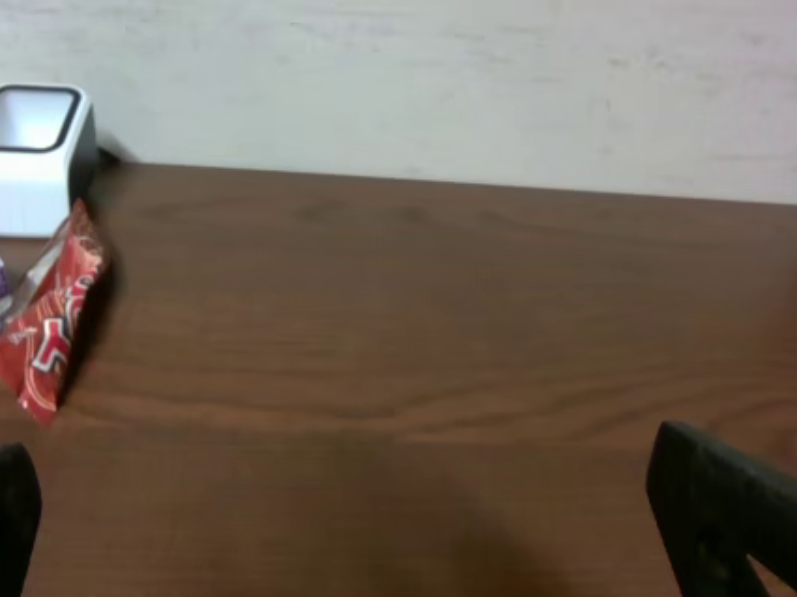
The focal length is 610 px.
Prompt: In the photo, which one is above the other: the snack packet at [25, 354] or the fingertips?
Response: the snack packet at [25, 354]

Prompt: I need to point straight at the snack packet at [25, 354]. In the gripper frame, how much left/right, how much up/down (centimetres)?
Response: left 16.1 centimetres, down 10.2 centimetres

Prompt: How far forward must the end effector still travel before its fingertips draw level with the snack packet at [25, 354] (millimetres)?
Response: 196 millimetres

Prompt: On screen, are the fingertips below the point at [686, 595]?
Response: no

